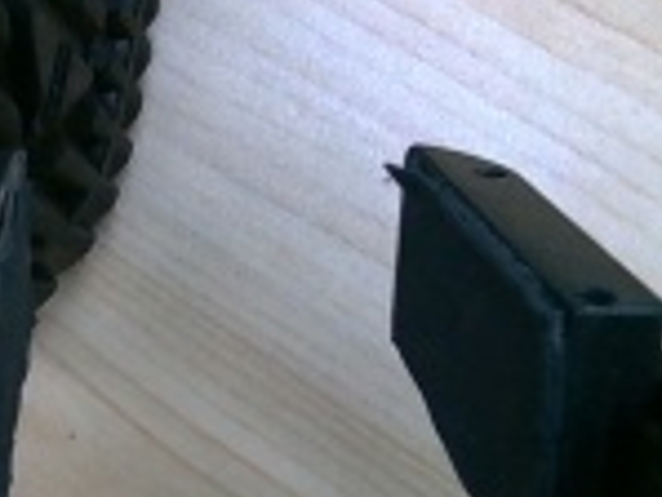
The z-distance from the camera to the surface at (646,55) is 193 millimetres.
The z-distance from the camera to the surface at (179,42) is 175 millimetres.
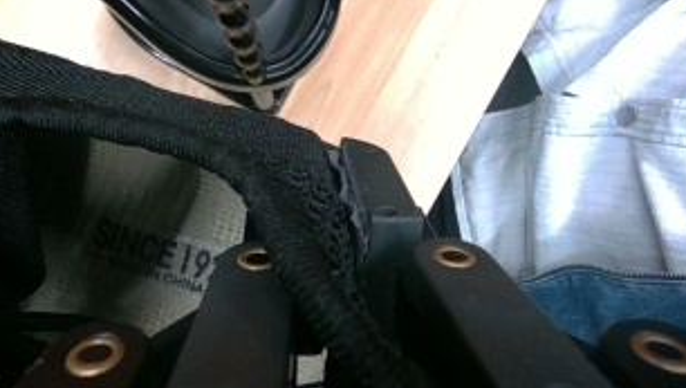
The z-distance from the camera to the surface at (628,108) is 421 millimetres.
The z-distance from the camera to the surface at (633,122) is 416 millimetres.
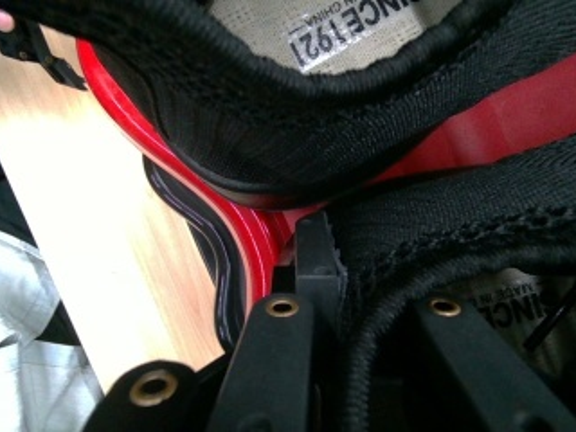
The z-distance from the camera to the surface at (144,261) is 443 millimetres.
The z-distance from the camera to the surface at (278,351) is 62 millimetres.
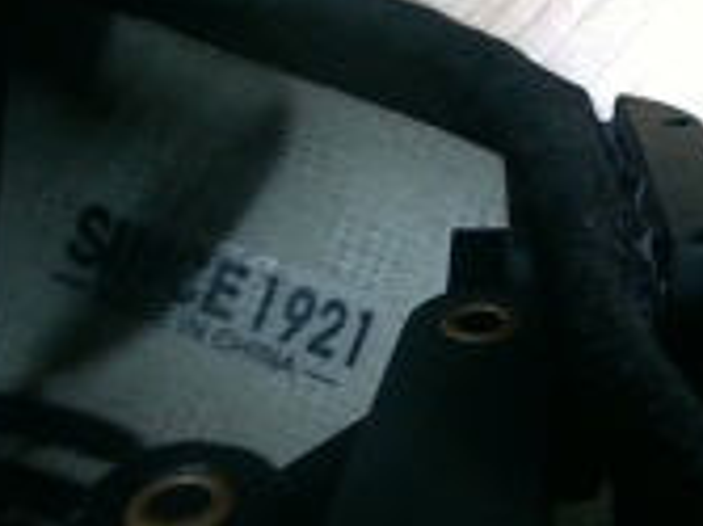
The z-distance from the camera to the surface at (124,275) is 157 millimetres.
The z-distance from the camera to the surface at (322,288) is 157 millimetres.
